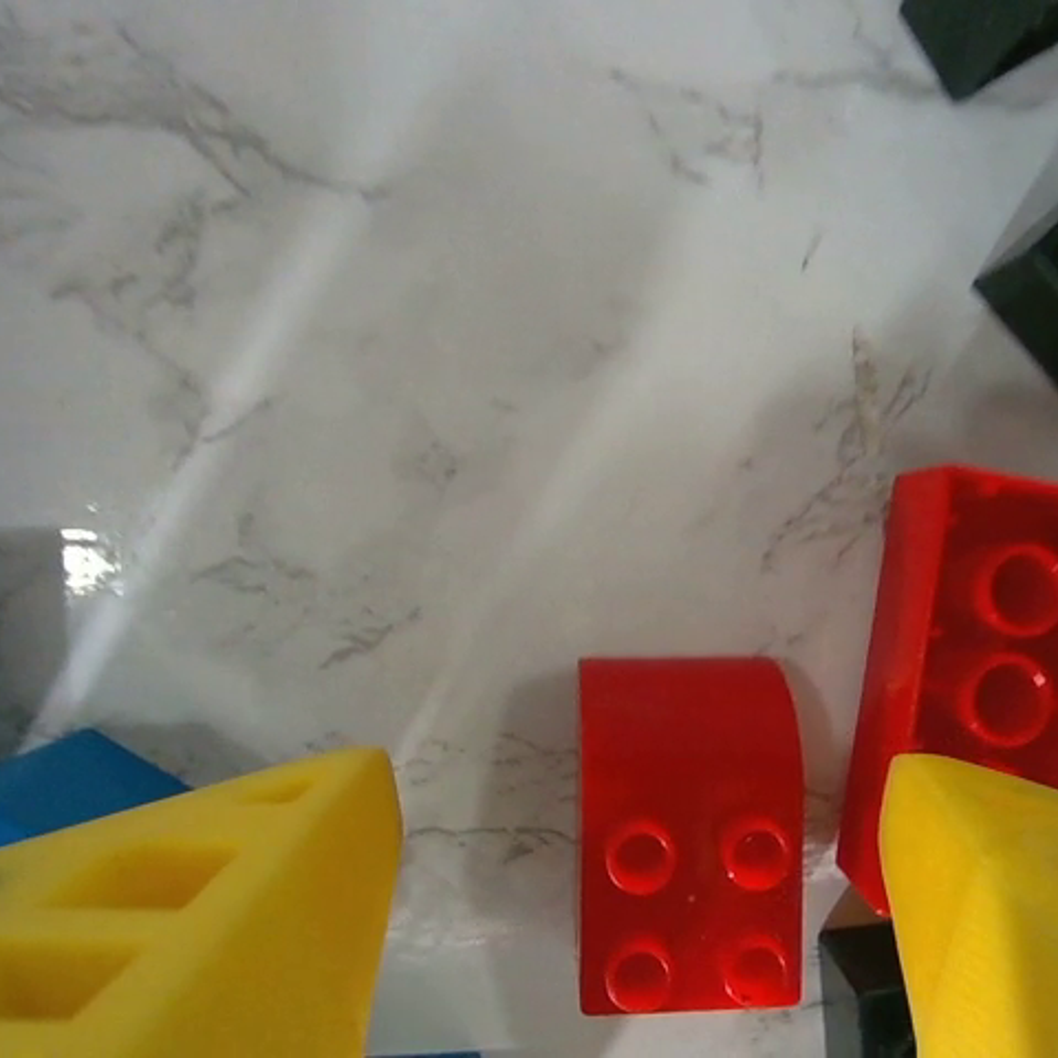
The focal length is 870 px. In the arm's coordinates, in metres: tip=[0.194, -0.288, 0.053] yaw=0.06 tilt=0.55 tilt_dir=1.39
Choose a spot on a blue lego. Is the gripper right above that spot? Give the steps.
Blue lego: at (84, 776)
Spot straight below the gripper: (616, 741)
Offset right in the picture ≈ -0.072 m
Offset up in the picture ≈ -0.006 m
Picture right, in the arm's axes = (cos(yaw), sin(yaw)) = (cos(0.06), sin(0.06)) = (0.998, 0.060)
Picture up, in the arm's axes = (-sin(yaw), cos(yaw)) = (-0.060, 0.998)
Move = offset right × picture right + offset up × picture up = -0.072 × (0.998, 0.060) + (-0.006) × (-0.060, 0.998) = (-0.071, -0.010) m
Target = tip + move = (0.194, -0.288) + (-0.071, -0.010) = (0.123, -0.298) m
Length of the move = √((-0.071)² + (-0.010)²) = 0.072 m
Lined up (within 0.02 m)? 0.072 ≥ 0.02, so no
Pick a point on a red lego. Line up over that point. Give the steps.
Red lego: at (691, 743)
Spot straight below the gripper: (616, 741)
Offset right in the picture ≈ 0.011 m
Offset up in the picture ≈ -0.001 m
Picture right, in the arm's axes = (cos(yaw), sin(yaw)) = (cos(0.06), sin(0.06)) = (0.998, 0.060)
Picture up, in the arm's axes = (-sin(yaw), cos(yaw)) = (-0.060, 0.998)
Move = offset right × picture right + offset up × picture up = 0.011 × (0.998, 0.060) + (-0.001) × (-0.060, 0.998) = (0.011, 0.000) m
Target = tip + move = (0.194, -0.288) + (0.011, 0.000) = (0.205, -0.288) m
Length of the move = √(0.011² + 0.000²) = 0.011 m
Lined up before moving (within 0.02 m)? 0.011 < 0.02, so yes
